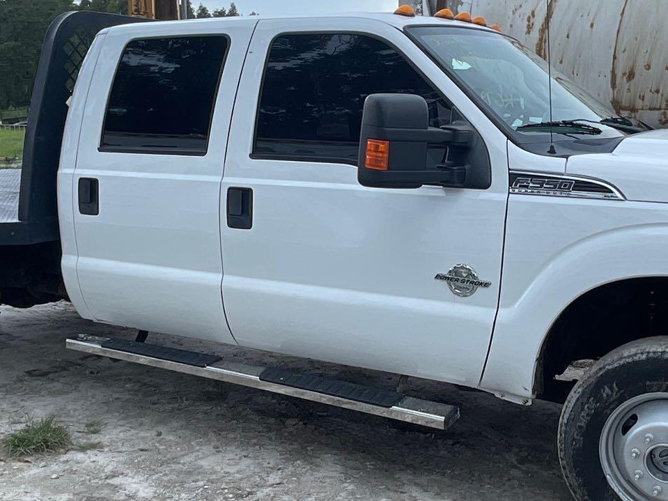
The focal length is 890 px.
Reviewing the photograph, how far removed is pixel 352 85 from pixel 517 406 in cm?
224

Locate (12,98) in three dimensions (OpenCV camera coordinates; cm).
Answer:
(-2611, -1234, 7371)

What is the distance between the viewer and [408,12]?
161 inches

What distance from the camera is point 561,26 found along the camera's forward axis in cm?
959

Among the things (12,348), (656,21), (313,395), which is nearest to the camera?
(313,395)

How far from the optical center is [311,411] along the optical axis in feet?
16.3

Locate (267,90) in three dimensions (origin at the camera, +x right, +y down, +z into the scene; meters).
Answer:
(-0.30, -0.74, 4.13)

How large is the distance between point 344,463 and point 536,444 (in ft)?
3.29

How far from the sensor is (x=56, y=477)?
412cm

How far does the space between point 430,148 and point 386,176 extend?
30cm

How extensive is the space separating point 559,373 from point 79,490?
220cm

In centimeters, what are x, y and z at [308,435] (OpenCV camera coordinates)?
(-13, 96, 460)

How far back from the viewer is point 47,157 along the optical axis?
4869 mm

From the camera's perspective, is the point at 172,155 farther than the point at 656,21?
No

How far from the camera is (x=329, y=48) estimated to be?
4001mm

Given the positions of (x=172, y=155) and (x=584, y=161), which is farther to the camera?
(x=172, y=155)

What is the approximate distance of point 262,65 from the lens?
13.6 feet

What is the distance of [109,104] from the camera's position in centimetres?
466

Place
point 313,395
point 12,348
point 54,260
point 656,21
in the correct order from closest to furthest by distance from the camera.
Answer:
point 313,395 < point 54,260 < point 12,348 < point 656,21

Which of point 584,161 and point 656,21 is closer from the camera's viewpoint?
point 584,161

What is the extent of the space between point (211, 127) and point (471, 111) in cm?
134

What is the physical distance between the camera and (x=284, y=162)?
13.2 feet

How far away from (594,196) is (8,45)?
245 ft
